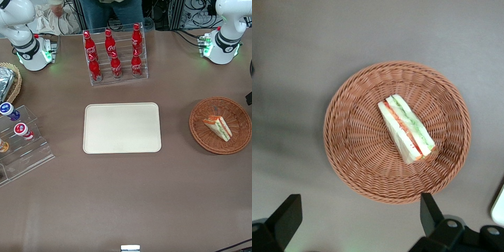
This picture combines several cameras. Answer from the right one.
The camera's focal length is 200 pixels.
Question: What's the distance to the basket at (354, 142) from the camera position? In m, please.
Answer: 0.45 m

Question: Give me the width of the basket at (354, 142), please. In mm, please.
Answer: 291 mm

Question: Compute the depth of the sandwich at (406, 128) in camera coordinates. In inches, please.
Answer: 14 in

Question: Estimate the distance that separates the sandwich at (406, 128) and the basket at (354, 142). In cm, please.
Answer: 14 cm

